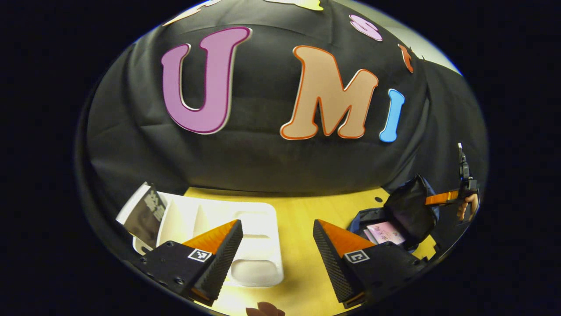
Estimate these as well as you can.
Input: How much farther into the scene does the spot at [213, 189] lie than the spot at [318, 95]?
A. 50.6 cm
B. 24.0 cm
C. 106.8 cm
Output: B
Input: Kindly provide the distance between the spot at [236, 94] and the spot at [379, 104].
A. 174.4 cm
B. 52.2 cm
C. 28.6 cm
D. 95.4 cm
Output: B
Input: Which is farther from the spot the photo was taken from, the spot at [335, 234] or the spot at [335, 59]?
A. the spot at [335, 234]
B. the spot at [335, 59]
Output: B
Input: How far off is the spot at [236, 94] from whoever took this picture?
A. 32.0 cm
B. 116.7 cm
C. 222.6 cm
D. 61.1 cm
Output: A
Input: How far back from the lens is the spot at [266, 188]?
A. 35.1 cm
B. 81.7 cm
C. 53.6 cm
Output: C
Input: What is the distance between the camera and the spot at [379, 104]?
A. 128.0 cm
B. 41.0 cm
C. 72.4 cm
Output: B
